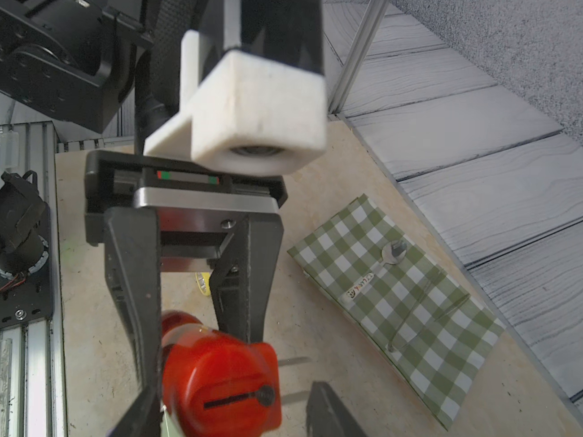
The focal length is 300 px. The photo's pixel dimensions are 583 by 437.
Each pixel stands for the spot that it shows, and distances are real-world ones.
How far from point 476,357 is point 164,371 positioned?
1.792 feet

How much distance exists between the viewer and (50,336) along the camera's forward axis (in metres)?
0.357

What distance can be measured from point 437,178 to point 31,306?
29.79 inches

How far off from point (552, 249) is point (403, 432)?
36.3cm

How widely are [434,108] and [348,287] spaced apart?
40.0 cm

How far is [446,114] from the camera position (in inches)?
26.04

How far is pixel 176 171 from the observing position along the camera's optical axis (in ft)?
0.450

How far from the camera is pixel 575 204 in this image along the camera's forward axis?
0.534m

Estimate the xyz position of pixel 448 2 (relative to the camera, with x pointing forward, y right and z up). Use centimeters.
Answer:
(62.1, 28.1, 37.5)

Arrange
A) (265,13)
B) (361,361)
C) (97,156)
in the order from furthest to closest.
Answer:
1. (361,361)
2. (97,156)
3. (265,13)

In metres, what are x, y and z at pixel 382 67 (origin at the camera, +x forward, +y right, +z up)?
(0.754, 0.204, 0.328)

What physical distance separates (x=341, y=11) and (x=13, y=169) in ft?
2.362

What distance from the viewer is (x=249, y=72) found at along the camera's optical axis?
7.2 centimetres

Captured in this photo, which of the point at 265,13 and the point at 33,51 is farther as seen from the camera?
the point at 33,51

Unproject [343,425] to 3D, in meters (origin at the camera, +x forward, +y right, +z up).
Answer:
(0.077, 0.012, -0.047)

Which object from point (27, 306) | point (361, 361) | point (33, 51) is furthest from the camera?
point (361, 361)

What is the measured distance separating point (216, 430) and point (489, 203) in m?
0.656

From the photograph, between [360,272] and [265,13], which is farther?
[360,272]

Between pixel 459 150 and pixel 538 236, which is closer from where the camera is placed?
pixel 538 236

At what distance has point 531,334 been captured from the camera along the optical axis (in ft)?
1.942

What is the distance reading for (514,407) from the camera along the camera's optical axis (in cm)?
51.7

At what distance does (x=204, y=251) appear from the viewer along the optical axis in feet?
0.563

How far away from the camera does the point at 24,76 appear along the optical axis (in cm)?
15.7
